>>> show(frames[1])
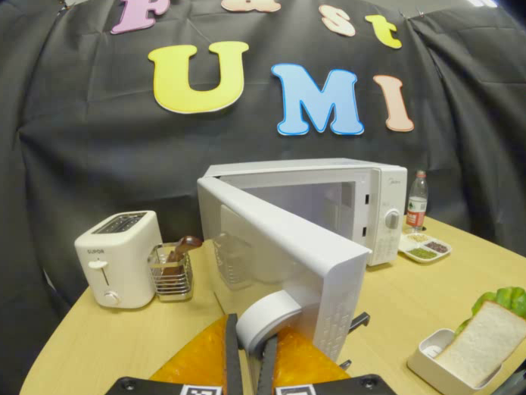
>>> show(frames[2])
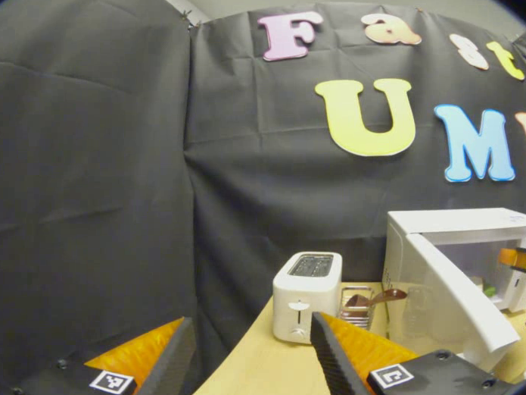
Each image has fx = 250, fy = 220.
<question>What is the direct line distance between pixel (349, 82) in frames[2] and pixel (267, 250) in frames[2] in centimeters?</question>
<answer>76.3 cm</answer>
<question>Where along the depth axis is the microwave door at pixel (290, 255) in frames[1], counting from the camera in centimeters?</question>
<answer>12.2 cm</answer>
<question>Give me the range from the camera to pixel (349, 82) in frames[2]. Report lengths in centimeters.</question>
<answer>76.6 cm</answer>
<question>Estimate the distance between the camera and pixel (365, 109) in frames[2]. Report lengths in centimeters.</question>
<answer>75.4 cm</answer>
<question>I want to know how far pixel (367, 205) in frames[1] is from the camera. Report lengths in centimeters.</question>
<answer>51.2 cm</answer>
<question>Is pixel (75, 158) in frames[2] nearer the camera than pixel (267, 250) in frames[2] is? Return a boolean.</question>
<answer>true</answer>
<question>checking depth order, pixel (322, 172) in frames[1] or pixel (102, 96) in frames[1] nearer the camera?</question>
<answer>pixel (322, 172) in frames[1]</answer>
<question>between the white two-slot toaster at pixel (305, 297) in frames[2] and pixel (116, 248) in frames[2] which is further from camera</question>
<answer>pixel (116, 248) in frames[2]</answer>
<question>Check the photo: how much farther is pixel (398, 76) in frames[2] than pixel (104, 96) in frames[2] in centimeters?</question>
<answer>17.0 cm</answer>
